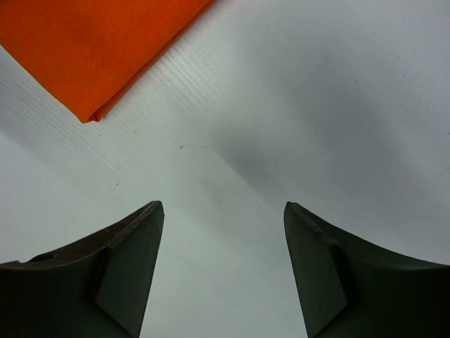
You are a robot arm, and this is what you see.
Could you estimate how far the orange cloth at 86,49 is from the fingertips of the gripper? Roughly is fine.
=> about 12cm
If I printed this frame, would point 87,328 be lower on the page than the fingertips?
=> yes
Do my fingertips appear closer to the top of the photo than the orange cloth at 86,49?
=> no
